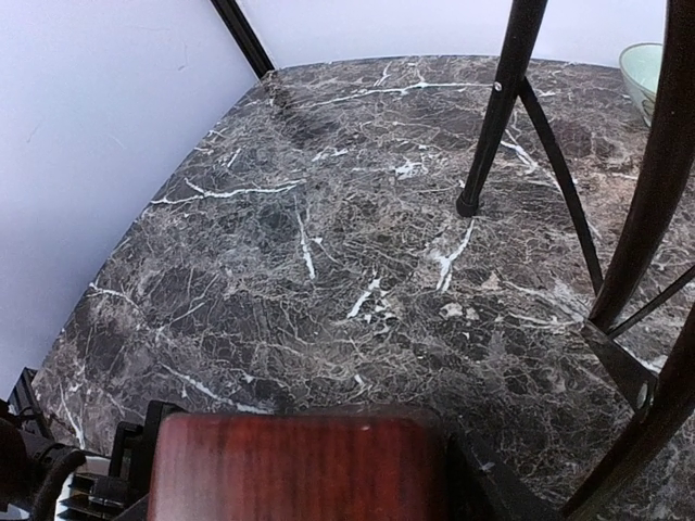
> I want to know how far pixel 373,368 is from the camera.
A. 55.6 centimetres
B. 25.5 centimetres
B
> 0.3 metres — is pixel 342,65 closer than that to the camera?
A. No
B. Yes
A
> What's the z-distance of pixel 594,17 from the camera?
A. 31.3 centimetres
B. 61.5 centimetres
A
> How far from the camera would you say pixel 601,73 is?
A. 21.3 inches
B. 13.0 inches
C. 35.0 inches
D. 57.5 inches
B
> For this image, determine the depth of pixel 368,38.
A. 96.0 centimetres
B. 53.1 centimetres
B
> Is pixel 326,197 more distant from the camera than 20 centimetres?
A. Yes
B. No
A
